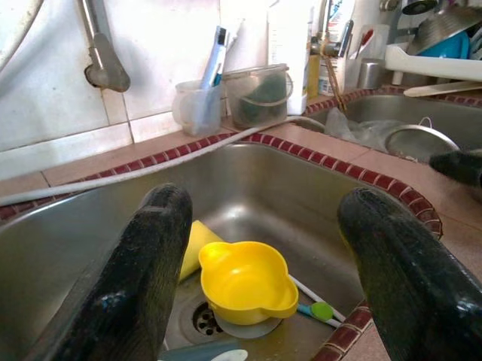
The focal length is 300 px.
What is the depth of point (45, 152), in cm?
40.4
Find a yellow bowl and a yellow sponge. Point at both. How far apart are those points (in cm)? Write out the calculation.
Yellow bowl: pixel (250, 289), depth ≈ 39.4 cm
Yellow sponge: pixel (201, 236), depth ≈ 47.5 cm
Gap across the image ≈ 9.2 cm
Depth gap = 47.5 - 39.4 = 8.1 cm
Total distance = sqrt(gap across the image^2 + depth gap^2) = sqrt(9.2^2 + 8.1^2) = 12.3 cm
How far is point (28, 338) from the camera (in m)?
0.324
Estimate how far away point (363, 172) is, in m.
0.391
